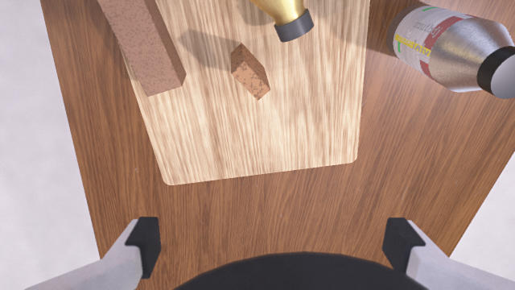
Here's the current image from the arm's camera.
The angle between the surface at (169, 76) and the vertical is 90 degrees.
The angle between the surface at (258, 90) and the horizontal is 0 degrees.
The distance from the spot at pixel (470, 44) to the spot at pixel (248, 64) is 15.3 cm.
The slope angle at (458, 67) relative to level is 63 degrees.
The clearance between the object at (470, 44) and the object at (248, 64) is 12.0 cm.
